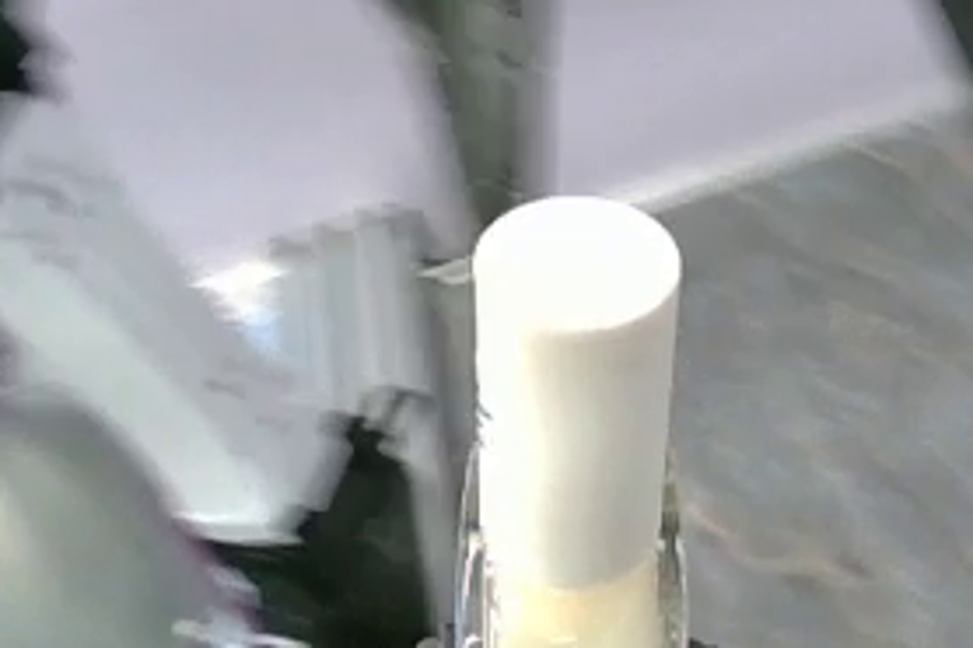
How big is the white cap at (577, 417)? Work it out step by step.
Actual span ≈ 3.3 cm
Edge pixels: (577, 197), (577, 586)
Apparent span = 586 - 197 = 389 px
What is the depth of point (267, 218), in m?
0.883
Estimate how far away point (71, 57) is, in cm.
75.7
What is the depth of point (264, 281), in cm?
88.2
